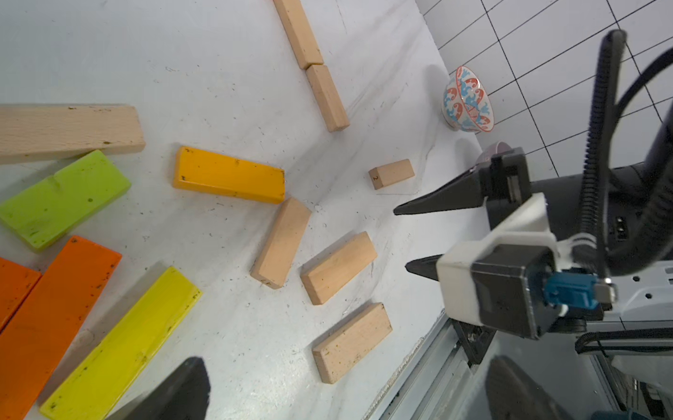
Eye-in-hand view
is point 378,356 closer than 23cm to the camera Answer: No.
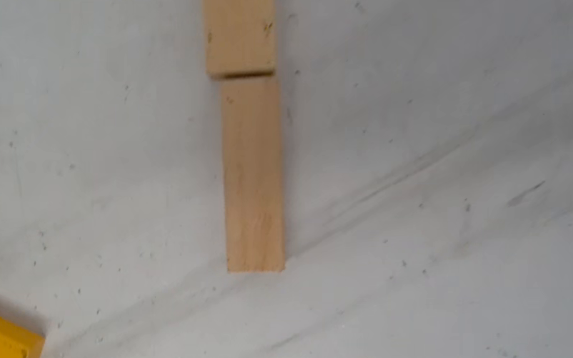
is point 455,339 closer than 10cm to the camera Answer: No.
